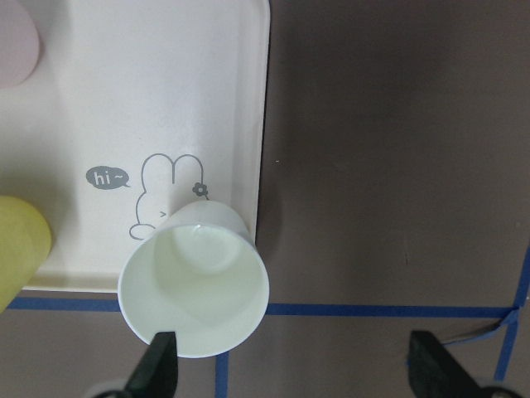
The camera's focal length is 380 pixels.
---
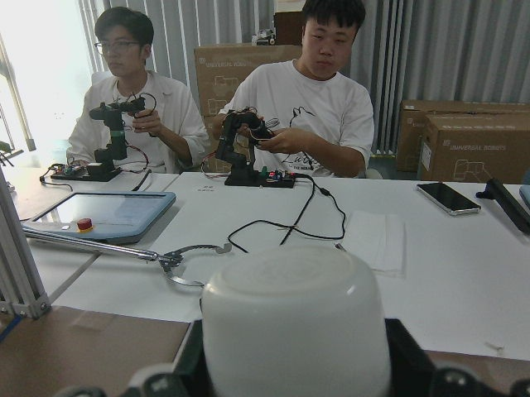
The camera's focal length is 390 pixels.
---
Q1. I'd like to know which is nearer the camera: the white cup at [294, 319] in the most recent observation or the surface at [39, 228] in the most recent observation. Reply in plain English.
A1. It's the white cup at [294, 319] in the most recent observation.

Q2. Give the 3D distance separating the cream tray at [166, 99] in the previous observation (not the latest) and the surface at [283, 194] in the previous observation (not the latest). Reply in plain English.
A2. Somewhere around 102 millimeters.

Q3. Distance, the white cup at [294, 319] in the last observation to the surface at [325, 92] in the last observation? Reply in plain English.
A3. About 1385 millimeters, straight-line.

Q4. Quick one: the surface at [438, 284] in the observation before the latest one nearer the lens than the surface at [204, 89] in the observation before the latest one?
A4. no

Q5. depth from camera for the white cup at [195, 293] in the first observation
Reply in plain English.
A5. I'd say 258 millimeters.

